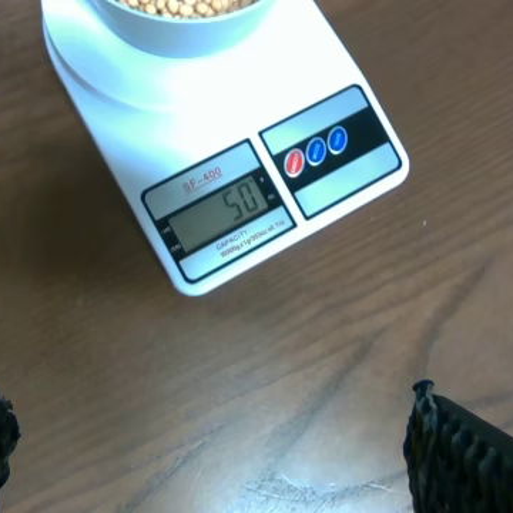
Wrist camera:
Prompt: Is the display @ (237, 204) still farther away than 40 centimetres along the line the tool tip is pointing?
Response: no

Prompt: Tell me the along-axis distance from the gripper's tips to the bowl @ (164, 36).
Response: about 15.9 centimetres

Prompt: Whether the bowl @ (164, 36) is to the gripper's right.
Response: no

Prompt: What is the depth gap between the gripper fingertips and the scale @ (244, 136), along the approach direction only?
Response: about 18.5 centimetres

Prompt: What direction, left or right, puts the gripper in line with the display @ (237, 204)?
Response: right

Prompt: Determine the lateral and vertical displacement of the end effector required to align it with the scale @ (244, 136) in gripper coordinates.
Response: 1.7 centimetres right, then 2.0 centimetres up

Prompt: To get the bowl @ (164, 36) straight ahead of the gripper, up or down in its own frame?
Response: up

